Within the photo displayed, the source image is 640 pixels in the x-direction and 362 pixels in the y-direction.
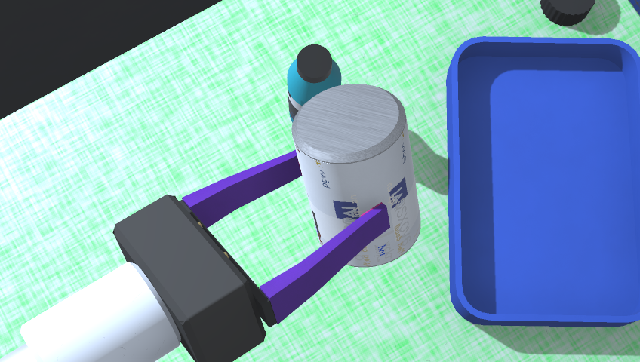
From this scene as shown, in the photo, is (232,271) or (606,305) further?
(606,305)

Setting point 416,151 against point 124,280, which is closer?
point 124,280

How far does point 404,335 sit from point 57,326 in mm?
404

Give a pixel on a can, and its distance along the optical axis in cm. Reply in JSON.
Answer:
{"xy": [358, 167], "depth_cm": 62.5}

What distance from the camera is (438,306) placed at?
92.9 centimetres

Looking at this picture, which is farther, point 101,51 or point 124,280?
point 101,51

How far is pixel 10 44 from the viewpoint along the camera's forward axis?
1.504m

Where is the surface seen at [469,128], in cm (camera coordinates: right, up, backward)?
(14.3, 5.0, -96.9)

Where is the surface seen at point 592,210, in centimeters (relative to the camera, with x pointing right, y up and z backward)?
(25.6, -2.7, -95.0)

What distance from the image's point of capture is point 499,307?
0.926 metres

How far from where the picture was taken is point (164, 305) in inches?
24.01

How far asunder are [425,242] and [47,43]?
0.852m

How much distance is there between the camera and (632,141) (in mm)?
957

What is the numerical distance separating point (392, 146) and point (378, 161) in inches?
0.49

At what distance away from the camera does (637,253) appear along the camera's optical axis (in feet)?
3.078

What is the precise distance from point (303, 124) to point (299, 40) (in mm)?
361

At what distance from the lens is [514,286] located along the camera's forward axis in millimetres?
931

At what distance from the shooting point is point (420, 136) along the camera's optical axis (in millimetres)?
970
